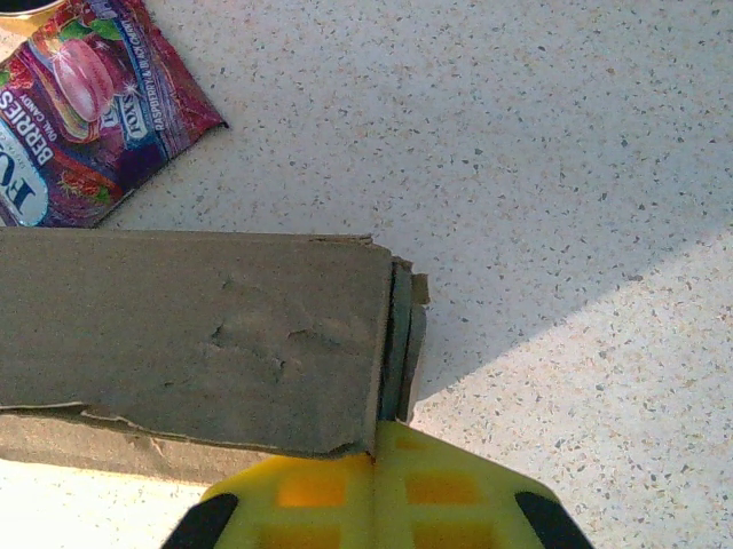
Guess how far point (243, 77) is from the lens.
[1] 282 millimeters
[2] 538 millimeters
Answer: 1
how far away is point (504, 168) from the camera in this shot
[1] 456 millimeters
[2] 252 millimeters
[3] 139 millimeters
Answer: 2
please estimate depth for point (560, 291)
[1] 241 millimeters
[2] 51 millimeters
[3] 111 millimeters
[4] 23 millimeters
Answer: 1
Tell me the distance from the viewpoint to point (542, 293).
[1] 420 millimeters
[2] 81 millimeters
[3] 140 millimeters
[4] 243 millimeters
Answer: 4
